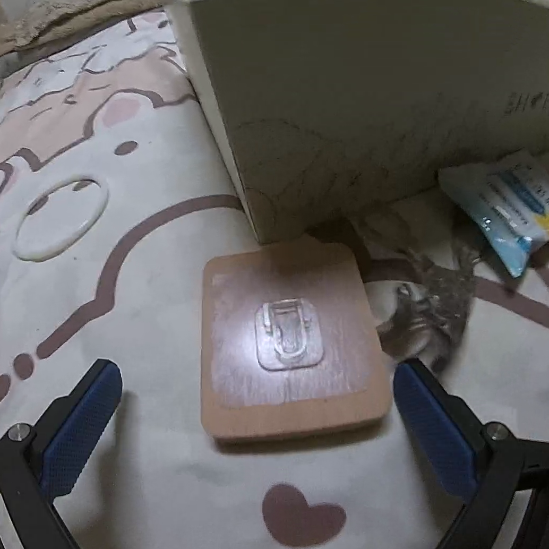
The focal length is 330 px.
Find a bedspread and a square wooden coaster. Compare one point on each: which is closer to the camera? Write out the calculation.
Bedspread: pixel (138, 143), depth ≈ 23.3 cm
Square wooden coaster: pixel (291, 351), depth ≈ 10.7 cm
Depths: 10.7 < 23.3
Closer: square wooden coaster
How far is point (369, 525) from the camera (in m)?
0.077
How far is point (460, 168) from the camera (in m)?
0.139
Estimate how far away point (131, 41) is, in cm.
44.7
